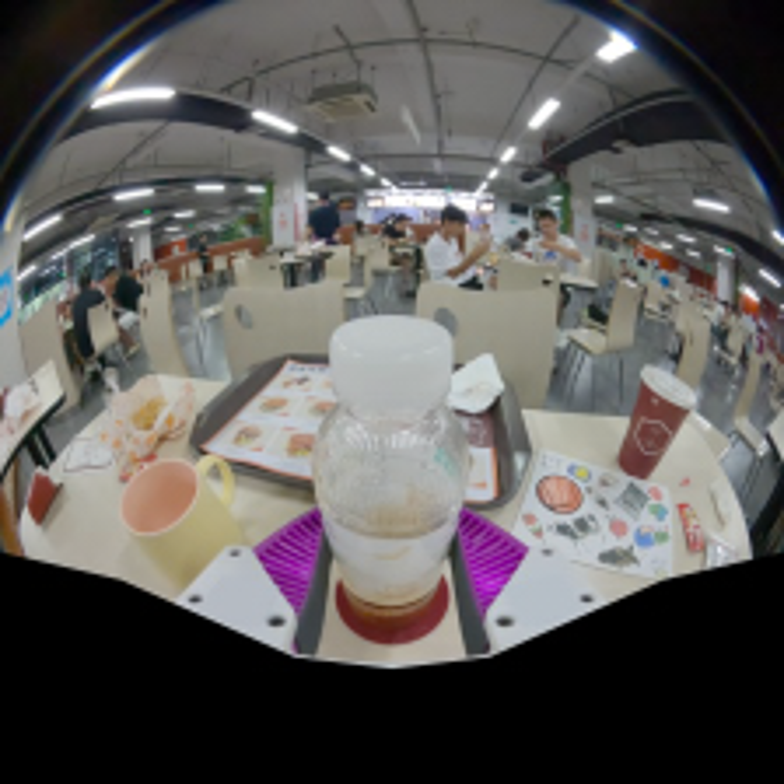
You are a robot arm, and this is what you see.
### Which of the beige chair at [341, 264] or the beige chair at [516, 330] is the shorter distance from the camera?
The beige chair at [516, 330]

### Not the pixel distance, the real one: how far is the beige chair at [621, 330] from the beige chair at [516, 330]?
135.4 cm

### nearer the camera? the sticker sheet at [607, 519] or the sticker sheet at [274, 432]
The sticker sheet at [607, 519]

